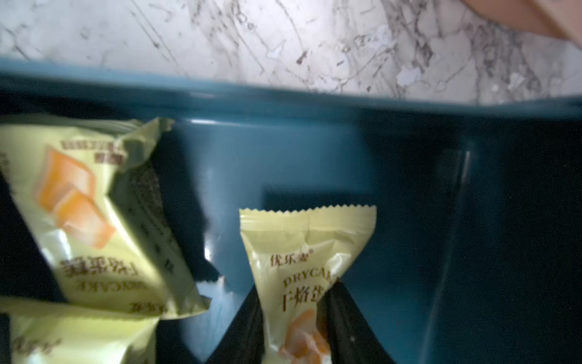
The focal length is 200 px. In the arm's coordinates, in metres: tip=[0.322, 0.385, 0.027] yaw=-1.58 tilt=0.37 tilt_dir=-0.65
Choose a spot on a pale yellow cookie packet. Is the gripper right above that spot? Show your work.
Pale yellow cookie packet: at (57, 334)
Where the gripper would land: (293, 297)
Error right in the picture ≈ -0.080 m
Error up in the picture ≈ 0.009 m (as if seen from straight overhead; perspective puts the point's pixel below the landing spot)
Picture right, in the arm's axes = (cos(yaw), sin(yaw)) = (cos(-1.58), sin(-1.58)) = (-0.009, -1.000)
Picture up, in the arm's axes = (-sin(yaw), cos(yaw)) = (1.000, -0.009)
Move = error right × picture right + error up × picture up = -0.080 × (-0.009, -1.000) + 0.009 × (1.000, -0.009) = (0.010, 0.080) m
Target = tip + move = (0.322, 0.385) + (0.010, 0.080) = (0.332, 0.465) m
Distance to move = √(0.010² + 0.080²) = 0.081 m
Lined up (within 0.02 m)? 0.081 ≥ 0.02, so no
